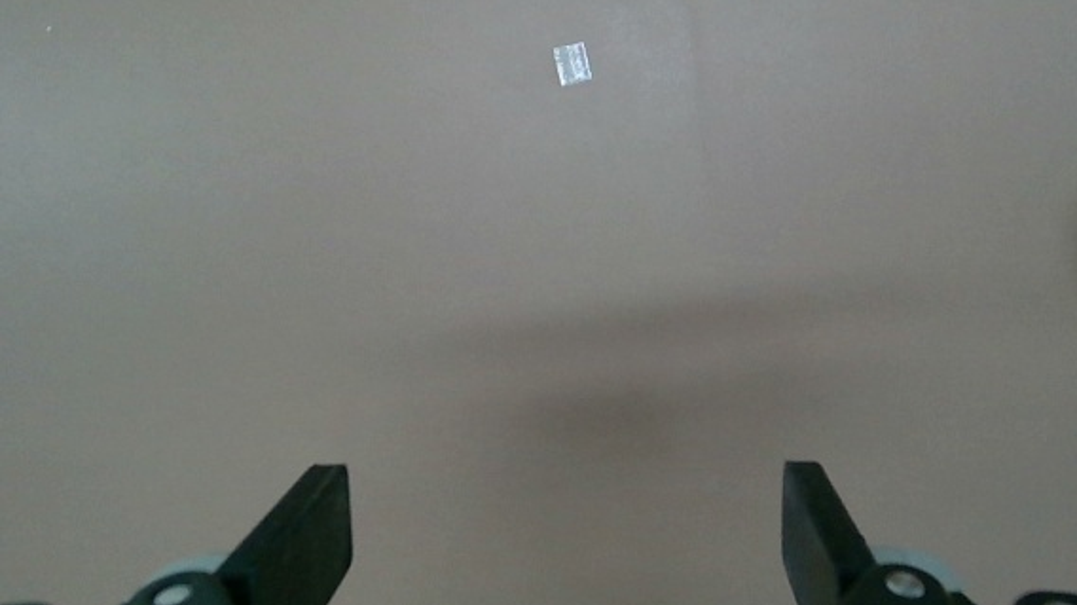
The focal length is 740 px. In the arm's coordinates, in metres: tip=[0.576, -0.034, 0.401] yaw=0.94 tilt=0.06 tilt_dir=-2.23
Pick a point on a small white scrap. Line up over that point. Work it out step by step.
Small white scrap: pixel (571, 55)
Going straight down, the gripper lands at: (631, 235)
Error right in the image ≈ -0.043 m
Error up in the image ≈ 0.139 m
Image right, in the arm's axes = (cos(yaw), sin(yaw)) = (cos(0.94), sin(0.94)) = (0.590, 0.808)
Image up, in the arm's axes = (-sin(yaw), cos(yaw)) = (-0.808, 0.590)
Move = error right × image right + error up × image up = -0.043 × (0.590, 0.808) + 0.139 × (-0.808, 0.590) = (-0.138, 0.047) m
Target = tip + move = (0.576, -0.034) + (-0.138, 0.047) = (0.438, 0.013) m
Distance to move = √((-0.138)² + 0.047²) = 0.146 m
Lined up already (within 0.02 m)? 0.146 ≥ 0.02, so no
